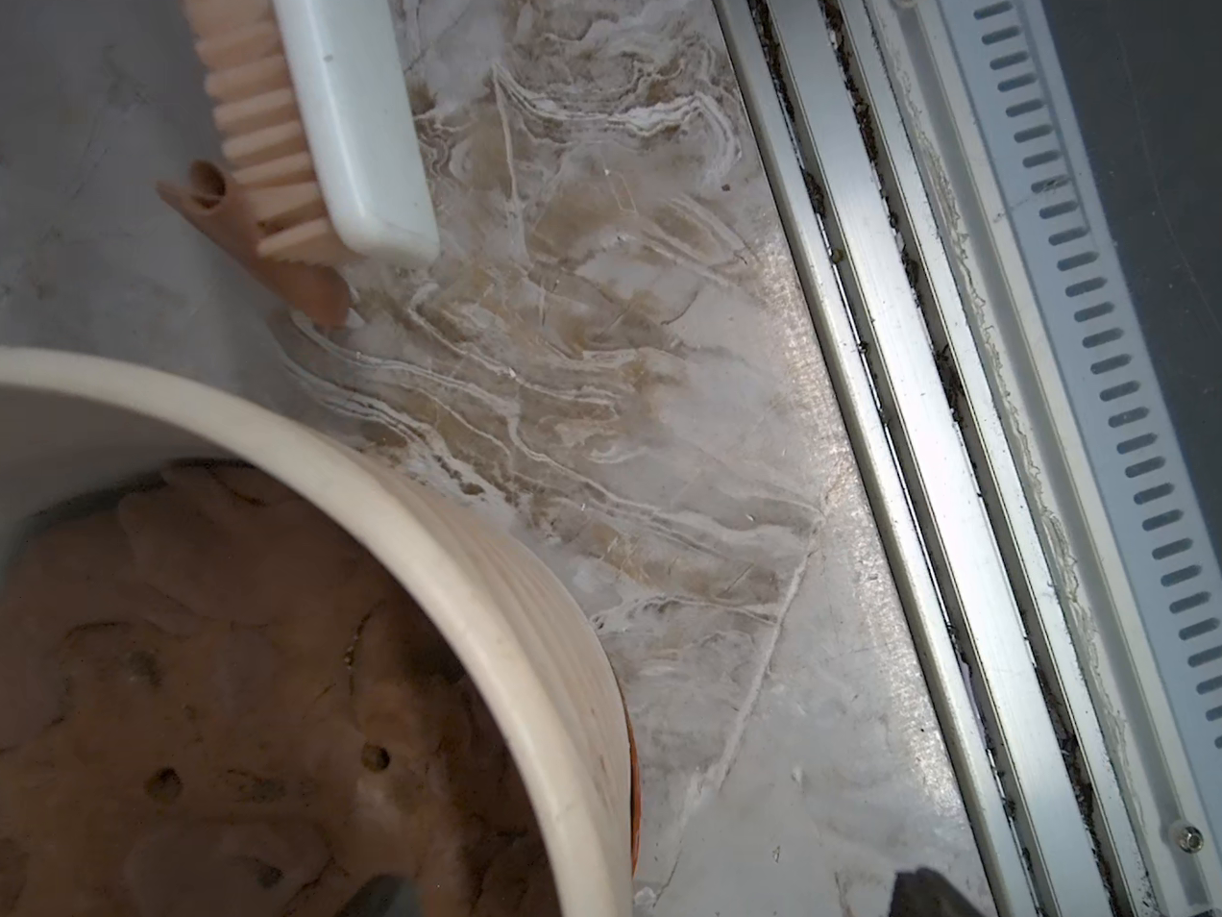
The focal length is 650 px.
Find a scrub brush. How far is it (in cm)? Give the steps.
Pixel: (283, 1)
Edges: (215, 118), (402, 78)
Apparent size = √((402 - 215)² + (118 - 78)²) = 191 px
Actual size ≈ 3.7 cm
Distance = focal length × actual size / apparent size = 650 × 3.7 / 191 = 12.6 cm
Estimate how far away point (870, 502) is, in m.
0.275
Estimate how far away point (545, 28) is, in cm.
28.3
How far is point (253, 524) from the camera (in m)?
0.155
